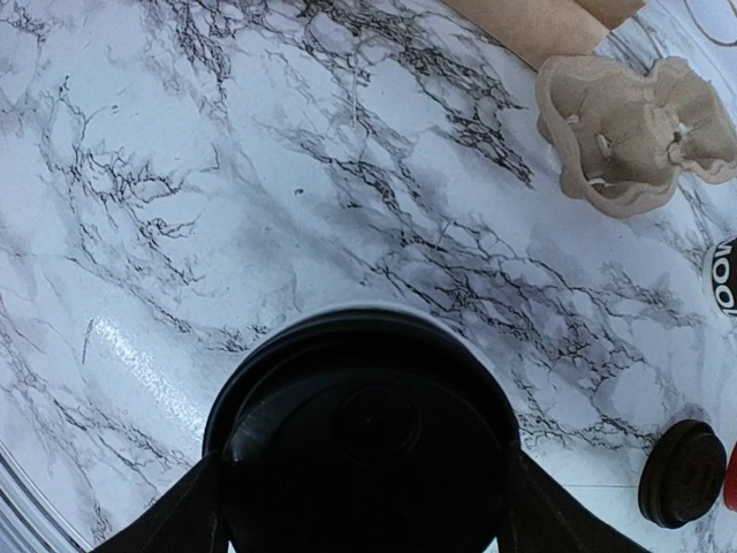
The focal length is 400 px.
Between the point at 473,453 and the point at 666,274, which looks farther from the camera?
the point at 666,274

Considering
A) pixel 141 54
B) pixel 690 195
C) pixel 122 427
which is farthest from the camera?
pixel 690 195

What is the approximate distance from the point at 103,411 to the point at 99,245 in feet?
0.333

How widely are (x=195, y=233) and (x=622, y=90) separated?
0.957 ft

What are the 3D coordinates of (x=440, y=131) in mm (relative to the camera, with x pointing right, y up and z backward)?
(50, 87, -231)

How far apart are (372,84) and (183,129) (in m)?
0.121

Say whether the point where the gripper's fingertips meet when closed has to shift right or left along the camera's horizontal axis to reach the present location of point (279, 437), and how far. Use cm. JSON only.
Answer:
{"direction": "left", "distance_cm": 1.9}

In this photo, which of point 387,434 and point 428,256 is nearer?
point 387,434

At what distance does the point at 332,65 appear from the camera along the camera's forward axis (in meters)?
0.230

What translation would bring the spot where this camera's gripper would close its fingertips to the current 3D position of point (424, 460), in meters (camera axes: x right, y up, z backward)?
(0.014, 0.008, 0.009)

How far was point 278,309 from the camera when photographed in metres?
0.213

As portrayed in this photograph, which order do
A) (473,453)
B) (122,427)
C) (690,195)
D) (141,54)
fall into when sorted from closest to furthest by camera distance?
(473,453), (122,427), (141,54), (690,195)

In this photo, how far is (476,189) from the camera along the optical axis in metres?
0.229

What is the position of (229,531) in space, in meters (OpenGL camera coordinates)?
(-0.033, -0.066, -0.084)

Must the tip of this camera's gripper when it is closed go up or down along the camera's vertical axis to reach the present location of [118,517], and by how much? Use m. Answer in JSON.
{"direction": "down", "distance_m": 0.106}

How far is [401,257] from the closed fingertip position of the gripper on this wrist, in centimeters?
14.3

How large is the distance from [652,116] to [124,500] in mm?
423

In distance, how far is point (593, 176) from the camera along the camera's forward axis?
23.4cm

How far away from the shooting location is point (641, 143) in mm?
212

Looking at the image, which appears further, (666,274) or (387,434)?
(666,274)

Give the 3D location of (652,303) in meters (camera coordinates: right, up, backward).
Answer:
(0.212, -0.022, -0.234)

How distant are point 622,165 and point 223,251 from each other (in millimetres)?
270

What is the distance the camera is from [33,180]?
20.7 centimetres

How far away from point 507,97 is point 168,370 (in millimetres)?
273

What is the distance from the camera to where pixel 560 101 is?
216mm

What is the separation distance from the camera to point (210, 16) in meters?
0.228

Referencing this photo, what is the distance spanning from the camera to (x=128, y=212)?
0.211m
